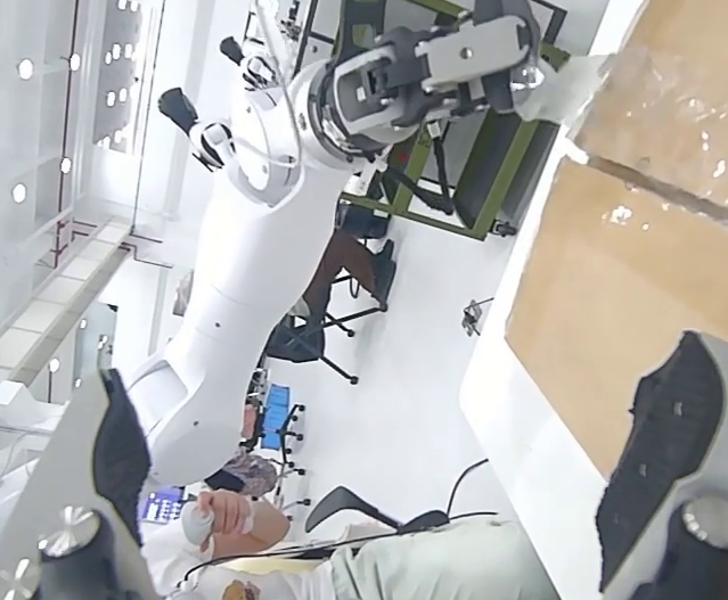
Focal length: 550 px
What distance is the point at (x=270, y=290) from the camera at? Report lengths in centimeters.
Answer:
The distance from the camera to the point at (x=270, y=290) is 45.2 cm.
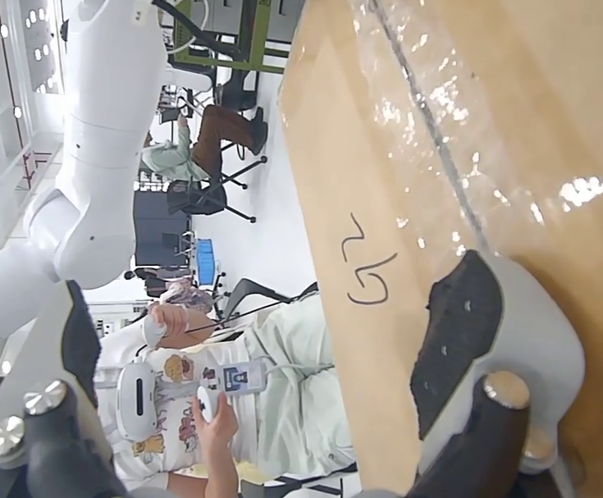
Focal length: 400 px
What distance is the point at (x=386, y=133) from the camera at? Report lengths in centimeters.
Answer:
The distance from the camera to the point at (x=386, y=133) is 14.8 cm.
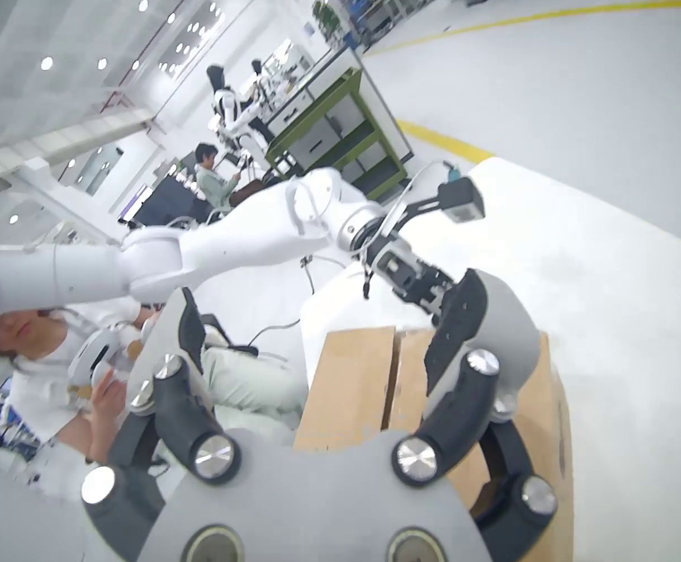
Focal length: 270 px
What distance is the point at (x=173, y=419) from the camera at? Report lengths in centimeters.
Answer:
The distance from the camera to the point at (x=173, y=419) is 6.1 cm.
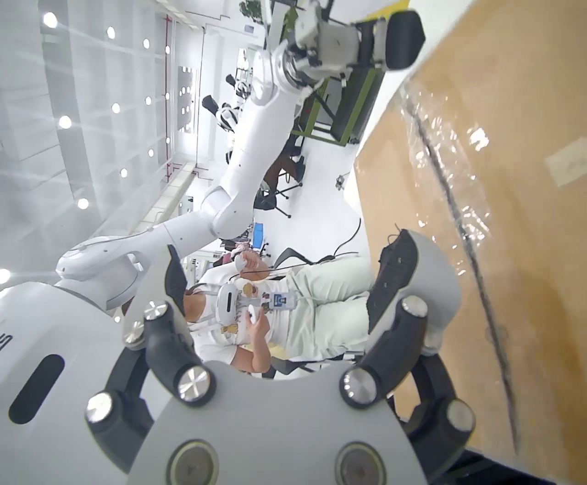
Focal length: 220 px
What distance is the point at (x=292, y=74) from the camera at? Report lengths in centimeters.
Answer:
The distance from the camera to the point at (x=292, y=74) is 29.4 cm.
